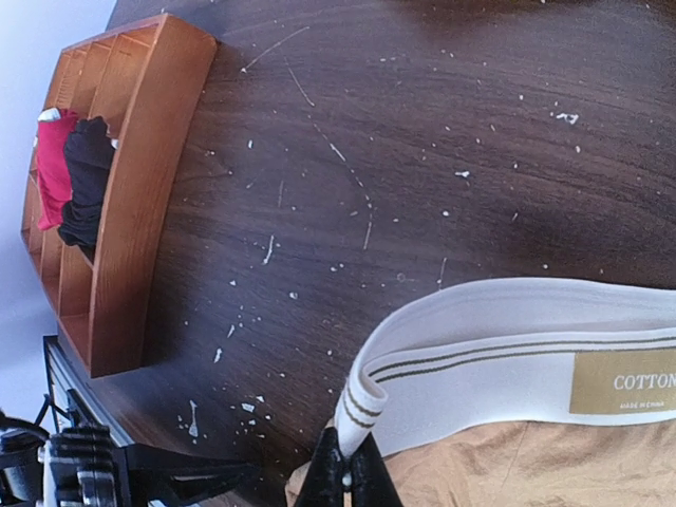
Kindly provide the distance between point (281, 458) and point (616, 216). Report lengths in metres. 0.210 m
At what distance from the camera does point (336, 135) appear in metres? 0.169 m
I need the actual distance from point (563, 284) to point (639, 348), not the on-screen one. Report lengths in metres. 0.040 m
